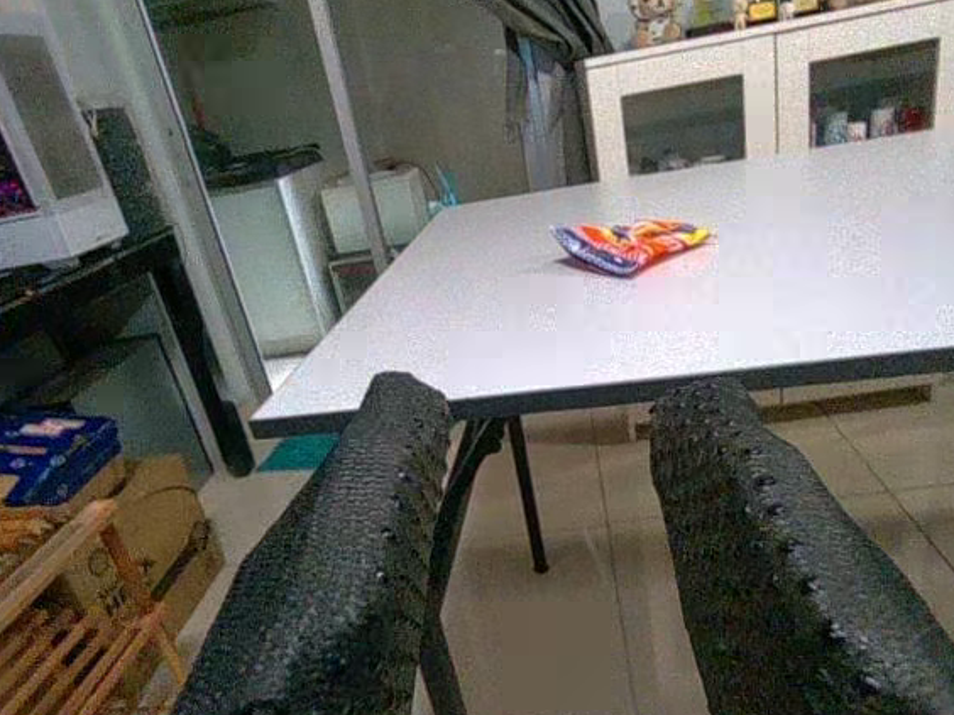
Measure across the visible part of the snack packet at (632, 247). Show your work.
True span ≈ 12.5 cm
Opposite edges: (569, 252), (702, 242)
Apparent span = √((702 − 569)² + (252 − 242)²) = 133 px
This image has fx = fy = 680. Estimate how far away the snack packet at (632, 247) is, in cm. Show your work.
Distance = focal length × true span / apparent span = 680 × 12.5 / 133 = 63.9 cm
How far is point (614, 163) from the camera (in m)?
1.341
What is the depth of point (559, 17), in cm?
150.5
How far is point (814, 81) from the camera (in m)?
1.312
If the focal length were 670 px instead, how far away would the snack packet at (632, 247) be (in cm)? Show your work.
Distance = focal length × true span / apparent span = 670 × 12.5 / 133 = 63.0 cm
